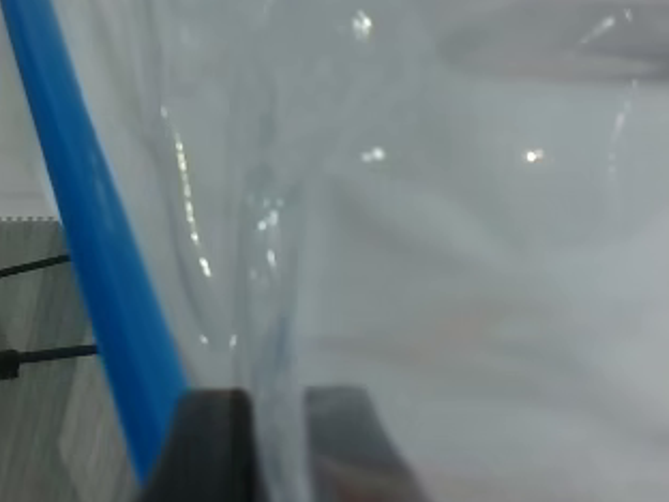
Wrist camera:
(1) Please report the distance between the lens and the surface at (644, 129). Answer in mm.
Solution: The surface at (644, 129) is at a depth of 302 millimeters.
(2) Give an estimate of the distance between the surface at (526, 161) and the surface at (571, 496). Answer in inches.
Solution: Going straight from the surface at (526, 161) to the surface at (571, 496) covers 3.1 inches.
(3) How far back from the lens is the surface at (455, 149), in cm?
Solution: Looking through the camera, the surface at (455, 149) is about 33.4 centimeters away.
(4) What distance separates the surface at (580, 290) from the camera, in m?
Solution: The surface at (580, 290) sits 0.305 meters from the camera.
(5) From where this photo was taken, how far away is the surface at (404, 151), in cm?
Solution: The camera is separated from the surface at (404, 151) by 34.2 centimeters.
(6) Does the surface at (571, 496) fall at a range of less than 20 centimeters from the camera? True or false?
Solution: false
